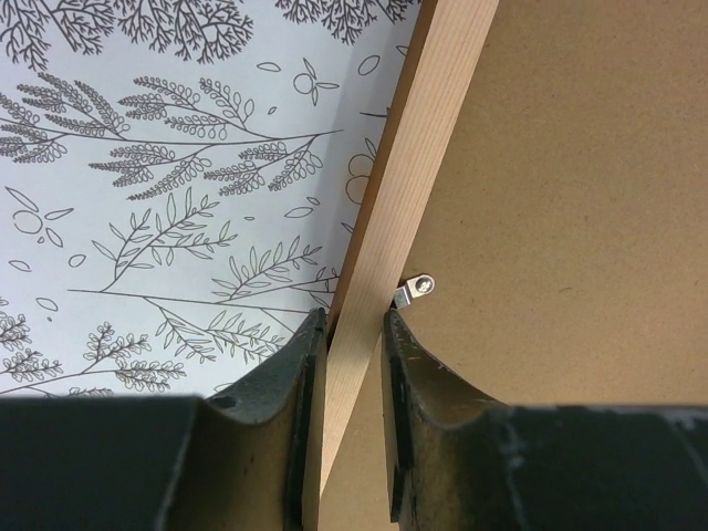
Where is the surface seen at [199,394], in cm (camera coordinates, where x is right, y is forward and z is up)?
(-6.3, 16.8, -5.0)

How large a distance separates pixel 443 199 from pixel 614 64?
0.199 ft

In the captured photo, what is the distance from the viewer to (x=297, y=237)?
147mm

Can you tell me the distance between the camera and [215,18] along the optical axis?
4.67 inches

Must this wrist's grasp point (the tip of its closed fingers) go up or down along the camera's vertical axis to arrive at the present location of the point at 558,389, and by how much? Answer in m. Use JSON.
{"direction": "down", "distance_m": 0.030}

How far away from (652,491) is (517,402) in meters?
0.156

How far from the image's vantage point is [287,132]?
13.3cm

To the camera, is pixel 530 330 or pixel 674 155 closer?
pixel 674 155

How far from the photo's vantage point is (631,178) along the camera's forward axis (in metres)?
0.137

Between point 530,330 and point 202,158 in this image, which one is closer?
point 202,158

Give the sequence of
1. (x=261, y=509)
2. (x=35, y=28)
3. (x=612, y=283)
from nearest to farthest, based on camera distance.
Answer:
(x=261, y=509) → (x=35, y=28) → (x=612, y=283)

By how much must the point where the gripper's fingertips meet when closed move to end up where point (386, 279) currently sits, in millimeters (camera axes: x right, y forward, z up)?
(10, -17, 16)

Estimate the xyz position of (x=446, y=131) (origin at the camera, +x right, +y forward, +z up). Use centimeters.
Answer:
(2.3, 11.6, 3.7)

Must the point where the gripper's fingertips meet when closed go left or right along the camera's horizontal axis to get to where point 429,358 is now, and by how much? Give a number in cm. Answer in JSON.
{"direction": "right", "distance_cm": 1.8}

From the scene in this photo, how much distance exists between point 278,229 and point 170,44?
6.1cm

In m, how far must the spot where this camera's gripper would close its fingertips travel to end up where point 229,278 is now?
0.046

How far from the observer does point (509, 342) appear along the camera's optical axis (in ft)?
0.528

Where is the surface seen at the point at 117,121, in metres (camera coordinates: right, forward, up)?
(-0.072, 0.127, 0.043)

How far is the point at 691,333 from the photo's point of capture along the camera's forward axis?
0.166 meters

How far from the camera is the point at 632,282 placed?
6.05 inches

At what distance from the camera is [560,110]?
12.6cm

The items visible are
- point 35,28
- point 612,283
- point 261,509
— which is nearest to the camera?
point 261,509

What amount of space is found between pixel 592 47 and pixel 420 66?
0.168 ft

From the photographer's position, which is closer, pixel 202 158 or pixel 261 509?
pixel 261 509

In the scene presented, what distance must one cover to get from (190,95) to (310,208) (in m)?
0.048

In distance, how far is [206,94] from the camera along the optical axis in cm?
12.6

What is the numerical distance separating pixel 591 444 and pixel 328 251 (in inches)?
4.84
